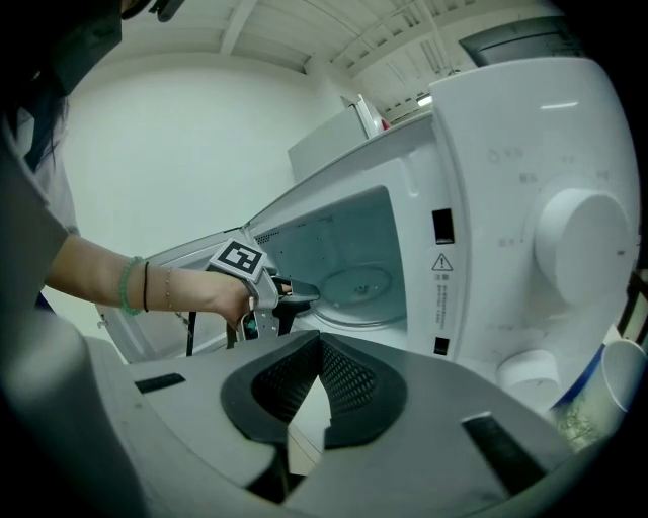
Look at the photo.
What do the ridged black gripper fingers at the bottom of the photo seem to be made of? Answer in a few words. Black rubber or flexible plastic
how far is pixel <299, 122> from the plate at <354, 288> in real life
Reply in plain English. roughly 141 cm
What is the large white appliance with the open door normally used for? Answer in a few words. Heating food
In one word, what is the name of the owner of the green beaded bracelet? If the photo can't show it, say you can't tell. Unknown; the photo can't tell.
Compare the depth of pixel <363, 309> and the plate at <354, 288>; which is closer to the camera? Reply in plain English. Pixel <363, 309> is nearer.
